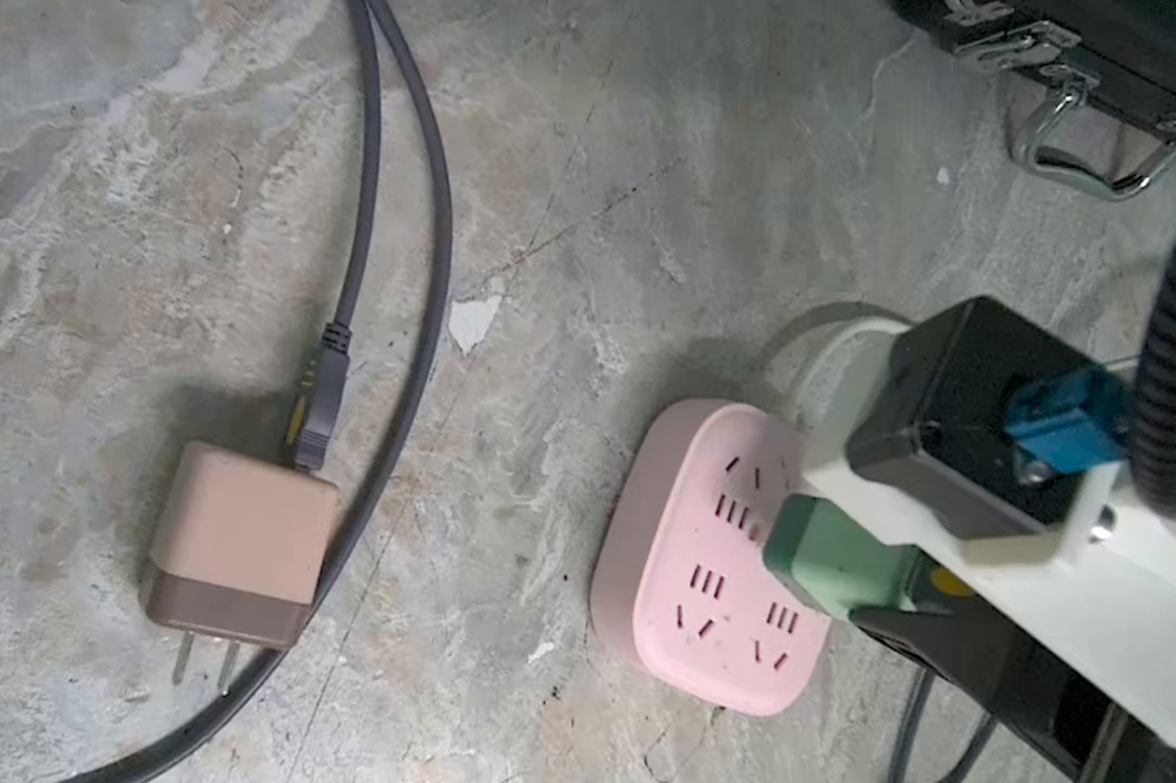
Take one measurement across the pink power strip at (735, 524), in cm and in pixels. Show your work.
Actual size: about 9.6 cm
Edges: (681, 688), (771, 418)
Size in the image = sqrt((771 - 681)^2 + (688 - 418)^2) = 285 px
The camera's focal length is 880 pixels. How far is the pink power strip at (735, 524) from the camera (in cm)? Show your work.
Depth = focal length * actual size / size in the image = 880 * 9.6 / 285 = 29.6 cm
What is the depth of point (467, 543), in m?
0.29
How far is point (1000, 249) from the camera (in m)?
0.42
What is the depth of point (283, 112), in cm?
25.2
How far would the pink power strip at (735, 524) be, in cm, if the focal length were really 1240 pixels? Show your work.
Depth = focal length * actual size / size in the image = 1240 * 9.6 / 285 = 41.8 cm
